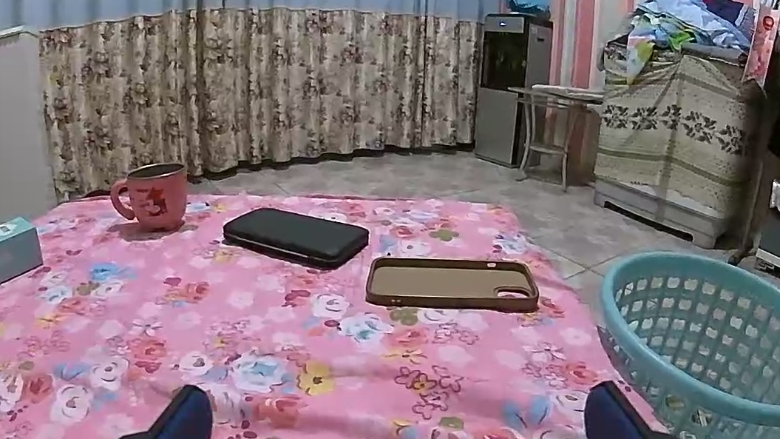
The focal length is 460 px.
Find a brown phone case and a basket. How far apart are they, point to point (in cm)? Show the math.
Brown phone case: pixel (400, 282), depth: about 40.8 cm
Basket: pixel (733, 366), depth: about 39.2 cm
Gap across the image: about 38.2 cm
Depth gap = 40.8 - 39.2 = 1.6 cm
Total distance = sqrt(gap across the image^2 + depth gap^2) = sqrt(38.2^2 + 1.6^2) = 38.2 cm
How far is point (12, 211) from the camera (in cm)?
137.9
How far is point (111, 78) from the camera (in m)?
1.877
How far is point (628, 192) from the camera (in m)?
2.058
